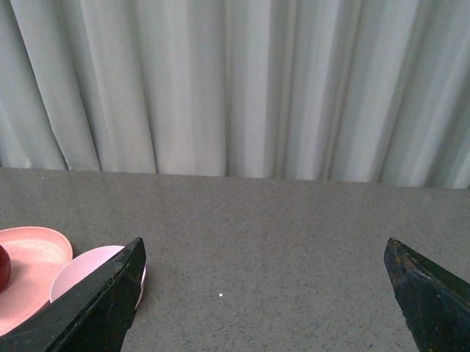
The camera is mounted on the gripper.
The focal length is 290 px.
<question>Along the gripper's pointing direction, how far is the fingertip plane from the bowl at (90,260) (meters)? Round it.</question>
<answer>Around 0.24 meters</answer>
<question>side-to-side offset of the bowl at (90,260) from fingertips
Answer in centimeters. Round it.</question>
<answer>Left: 23 centimeters</answer>
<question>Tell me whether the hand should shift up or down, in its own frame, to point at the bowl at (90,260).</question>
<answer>Down</answer>
